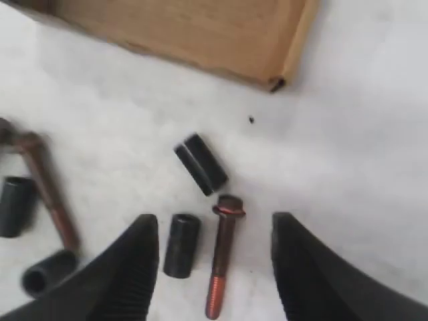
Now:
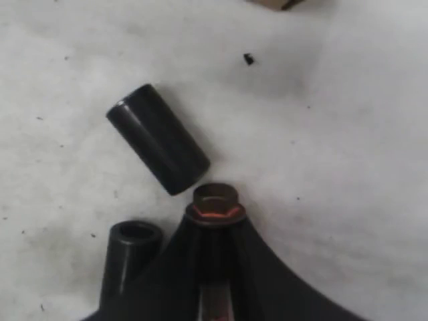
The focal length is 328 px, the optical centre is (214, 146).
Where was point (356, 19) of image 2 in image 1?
[313, 96]
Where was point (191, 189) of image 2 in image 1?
[216, 194]
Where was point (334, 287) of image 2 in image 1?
hidden
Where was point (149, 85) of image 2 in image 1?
[196, 134]
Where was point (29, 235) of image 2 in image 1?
[126, 218]
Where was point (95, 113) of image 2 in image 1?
[166, 150]
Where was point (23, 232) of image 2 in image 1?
[123, 217]
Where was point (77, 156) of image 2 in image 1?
[155, 173]
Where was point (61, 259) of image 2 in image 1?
hidden
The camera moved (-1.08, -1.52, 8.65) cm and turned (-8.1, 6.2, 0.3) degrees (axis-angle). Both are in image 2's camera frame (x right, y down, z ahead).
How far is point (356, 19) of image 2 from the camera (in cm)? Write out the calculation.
In image 1: (313, 96)
Lens distortion: small
Without the rotation = (313, 96) rotated by (8.1, -6.2, -0.3) degrees = (277, 49)
Shift in x = 277 - 356 = -79 px
Pixels from centre = 277 - 214 = 63 px
Depth = (focal length * move right - pixels from centre * move ahead) / shift = (328 * (-1.08) - 63 * 8.65) / (-79) = (-354.24 - 544.95) / (-79) = -899.19 / (-79) = 11.4 cm
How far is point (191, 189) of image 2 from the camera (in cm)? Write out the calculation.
In image 1: (216, 194)
Lens distortion: small
Without the rotation = (216, 194) rotated by (8.1, -6.2, -0.3) degrees = (181, 147)
Shift in y = 147 - 189 = -42 px
Pixels from centre = 147 - 146 = 1 px
Depth = (focal length * move down - pixels from centre * move ahead) / shift = (328 * (-1.52) - 1 * 8.65) / (-42) = (-498.56 - 8.65) / (-42) = -507.21 / (-42) = 12.1 cm
